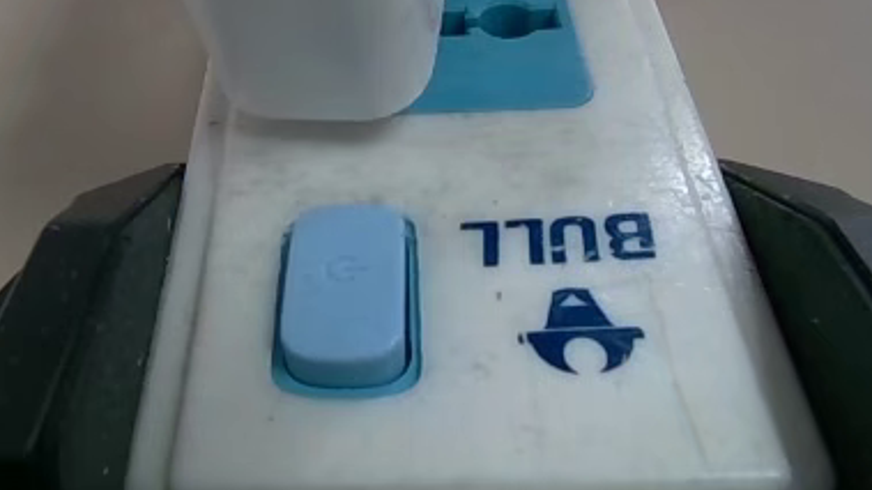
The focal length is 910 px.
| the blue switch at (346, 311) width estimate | 1.2 cm |
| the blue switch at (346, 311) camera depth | 8.1 cm |
